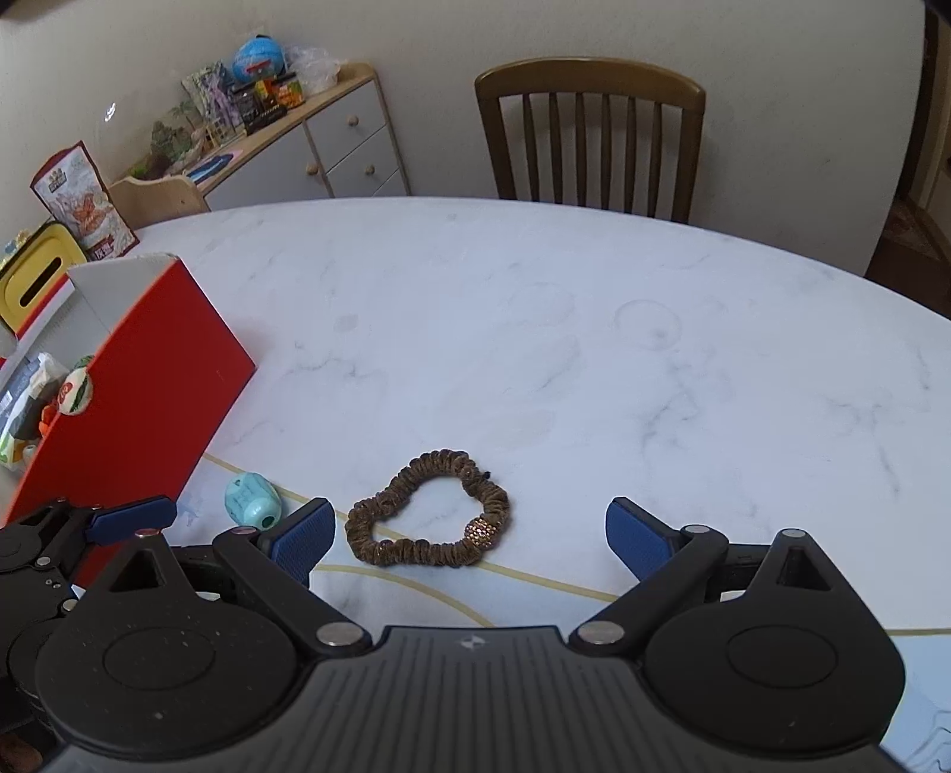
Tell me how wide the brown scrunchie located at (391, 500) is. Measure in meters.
roughly 0.070 m
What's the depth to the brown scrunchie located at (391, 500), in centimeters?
roughly 21.3 cm
